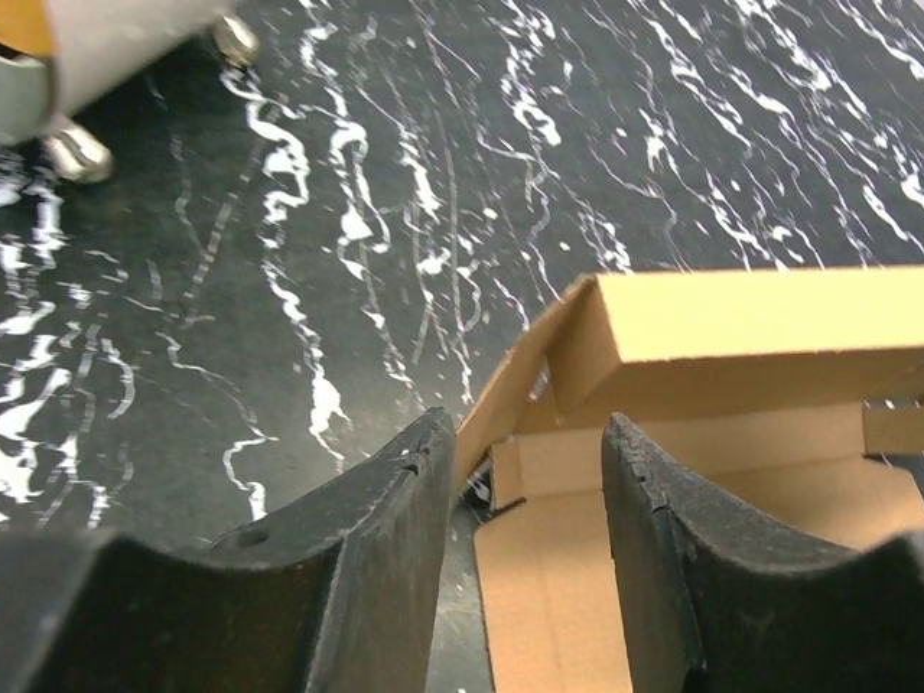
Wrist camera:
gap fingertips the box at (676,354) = 5.2 centimetres.
